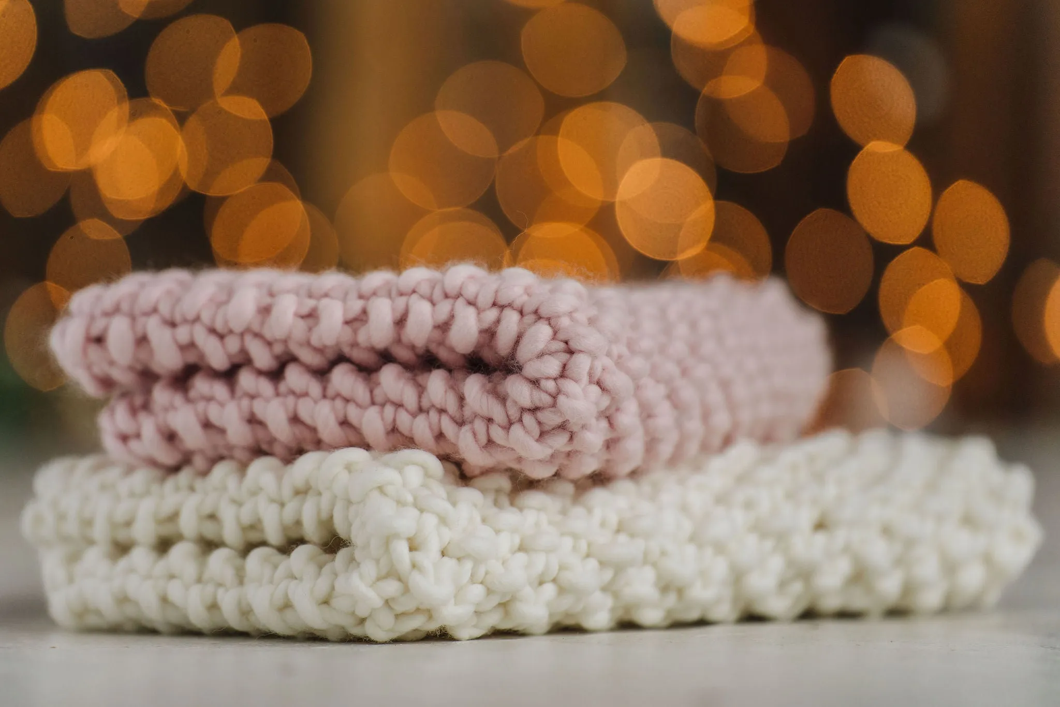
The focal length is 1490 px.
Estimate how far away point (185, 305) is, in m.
0.405
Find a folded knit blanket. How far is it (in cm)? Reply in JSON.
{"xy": [528, 543], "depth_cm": 38.5}
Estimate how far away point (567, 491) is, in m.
0.404
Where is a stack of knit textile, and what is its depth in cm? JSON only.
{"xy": [491, 465], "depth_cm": 39.3}
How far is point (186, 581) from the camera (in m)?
0.404
